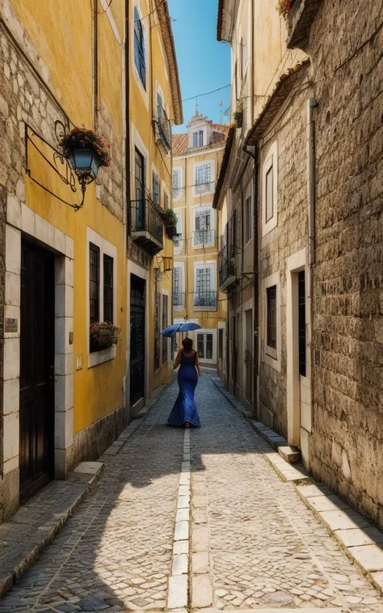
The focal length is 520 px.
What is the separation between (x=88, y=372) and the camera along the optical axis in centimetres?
708

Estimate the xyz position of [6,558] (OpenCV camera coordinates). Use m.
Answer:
(-1.28, 1.74, 3.61)

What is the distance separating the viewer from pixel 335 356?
5.16 m

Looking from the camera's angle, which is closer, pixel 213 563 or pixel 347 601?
pixel 347 601

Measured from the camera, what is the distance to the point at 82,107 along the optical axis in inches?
271

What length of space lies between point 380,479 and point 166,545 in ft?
5.66

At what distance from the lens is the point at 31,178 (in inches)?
190

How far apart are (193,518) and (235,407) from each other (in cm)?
829

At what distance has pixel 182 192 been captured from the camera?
106 feet

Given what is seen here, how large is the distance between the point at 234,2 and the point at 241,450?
40.8 feet

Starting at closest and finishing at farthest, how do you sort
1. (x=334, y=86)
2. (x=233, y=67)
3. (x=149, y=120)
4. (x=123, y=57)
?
(x=334, y=86) < (x=123, y=57) < (x=149, y=120) < (x=233, y=67)

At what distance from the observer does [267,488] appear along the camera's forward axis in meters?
5.60

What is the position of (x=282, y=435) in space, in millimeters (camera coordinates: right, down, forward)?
(1374, 1948, 7867)

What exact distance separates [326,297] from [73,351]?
302cm

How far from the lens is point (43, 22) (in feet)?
17.3

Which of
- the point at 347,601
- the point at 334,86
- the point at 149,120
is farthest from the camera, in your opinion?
the point at 149,120

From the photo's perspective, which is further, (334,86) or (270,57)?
(270,57)

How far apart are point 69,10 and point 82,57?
2.14ft

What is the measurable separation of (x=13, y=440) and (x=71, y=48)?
15.6 ft

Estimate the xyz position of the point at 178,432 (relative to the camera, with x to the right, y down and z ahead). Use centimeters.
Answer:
(-24, 224, 930)

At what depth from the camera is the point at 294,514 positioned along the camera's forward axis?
15.6 ft

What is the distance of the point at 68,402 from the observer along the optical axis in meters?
6.00

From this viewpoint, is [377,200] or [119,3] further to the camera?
[119,3]
